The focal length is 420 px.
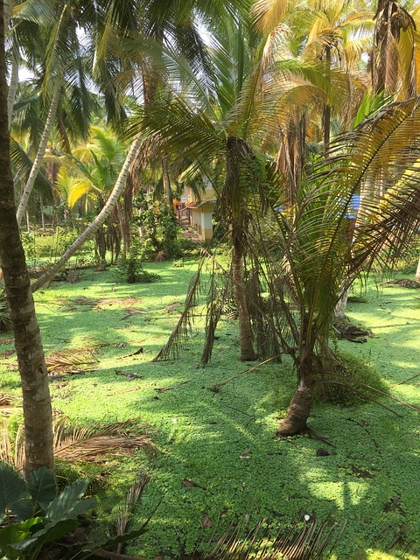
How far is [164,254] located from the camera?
16.4 m

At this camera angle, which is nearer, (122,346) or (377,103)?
(377,103)

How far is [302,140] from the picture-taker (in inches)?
380

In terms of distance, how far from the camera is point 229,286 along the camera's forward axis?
499 centimetres

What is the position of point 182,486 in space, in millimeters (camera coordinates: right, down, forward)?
(-203, 1515, 3057)

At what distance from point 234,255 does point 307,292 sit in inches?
64.5

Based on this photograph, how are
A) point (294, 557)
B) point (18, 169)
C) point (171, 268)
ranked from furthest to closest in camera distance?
point (171, 268)
point (18, 169)
point (294, 557)

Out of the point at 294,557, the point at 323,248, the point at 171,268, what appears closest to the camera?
the point at 294,557

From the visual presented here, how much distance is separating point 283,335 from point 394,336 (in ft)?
9.75

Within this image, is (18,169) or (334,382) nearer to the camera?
(334,382)

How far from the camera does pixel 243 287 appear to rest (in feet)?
16.0

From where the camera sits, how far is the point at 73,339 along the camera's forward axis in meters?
6.84

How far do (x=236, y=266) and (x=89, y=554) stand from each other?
3.39 metres

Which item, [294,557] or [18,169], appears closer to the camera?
[294,557]

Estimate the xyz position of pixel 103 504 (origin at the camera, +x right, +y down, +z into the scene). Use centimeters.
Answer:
(-73, 154, 284)

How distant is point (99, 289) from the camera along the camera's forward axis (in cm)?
1147

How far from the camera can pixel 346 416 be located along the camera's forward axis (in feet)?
13.3

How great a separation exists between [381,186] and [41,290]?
1002 cm

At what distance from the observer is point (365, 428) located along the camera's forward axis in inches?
150

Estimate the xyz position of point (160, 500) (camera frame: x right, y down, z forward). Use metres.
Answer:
(-0.35, 1.54, 2.90)

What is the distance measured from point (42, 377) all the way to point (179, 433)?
67.9 inches

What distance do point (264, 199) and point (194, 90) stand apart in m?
2.65

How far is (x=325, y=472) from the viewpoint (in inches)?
125
